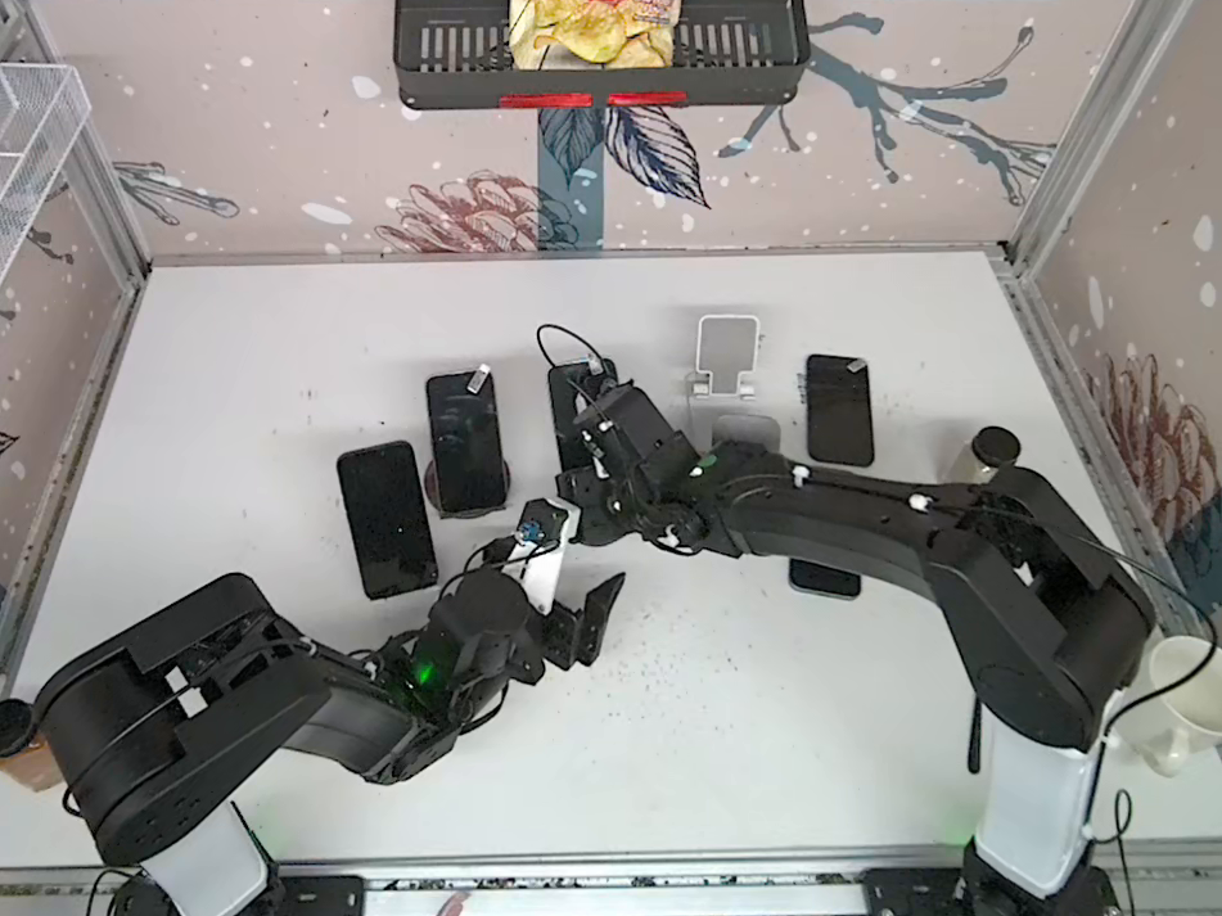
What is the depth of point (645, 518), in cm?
71.8
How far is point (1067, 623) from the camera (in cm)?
50.9
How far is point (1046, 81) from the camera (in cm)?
108.1
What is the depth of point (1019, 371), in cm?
112.6
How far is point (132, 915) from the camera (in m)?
0.745
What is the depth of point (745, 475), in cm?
67.4
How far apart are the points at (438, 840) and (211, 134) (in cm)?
80.0
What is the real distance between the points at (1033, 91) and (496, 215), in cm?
66.1
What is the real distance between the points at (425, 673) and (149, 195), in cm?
77.7
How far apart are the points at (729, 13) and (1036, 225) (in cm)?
55.9
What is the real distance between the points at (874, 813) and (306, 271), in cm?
89.5
